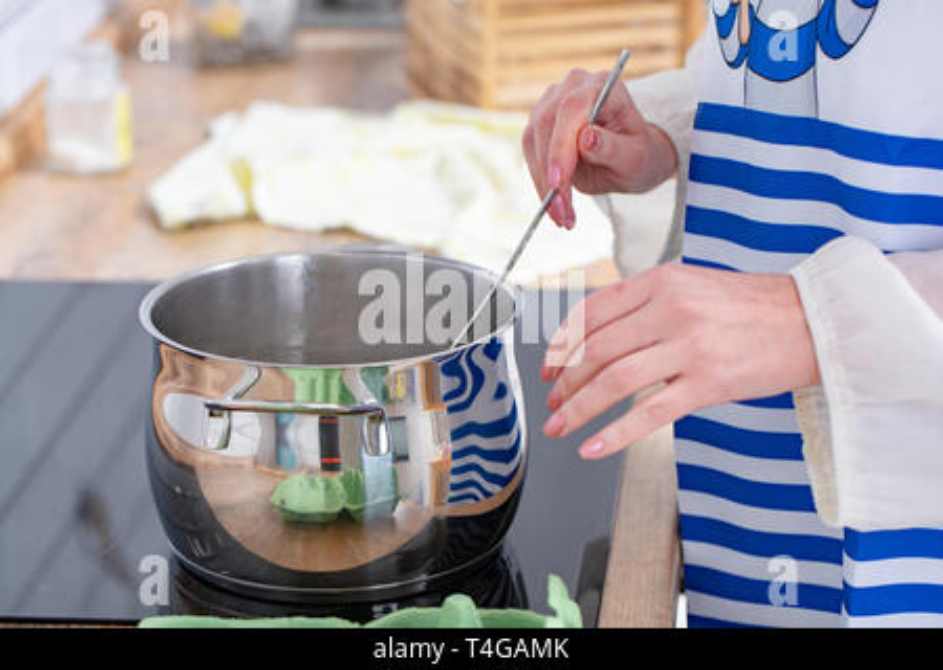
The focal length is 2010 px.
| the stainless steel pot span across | 0.23 meters |
